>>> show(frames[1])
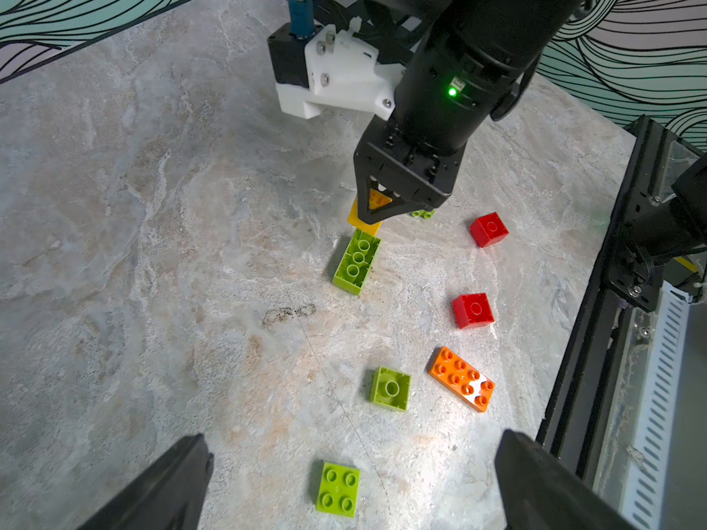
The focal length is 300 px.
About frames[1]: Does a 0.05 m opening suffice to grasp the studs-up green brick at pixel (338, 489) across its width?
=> yes
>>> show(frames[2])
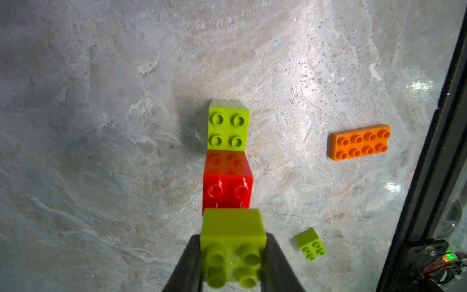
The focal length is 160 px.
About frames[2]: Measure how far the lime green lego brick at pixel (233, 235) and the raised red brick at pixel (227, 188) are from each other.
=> ~0.037 m
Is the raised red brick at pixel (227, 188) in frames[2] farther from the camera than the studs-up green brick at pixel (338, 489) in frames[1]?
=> no
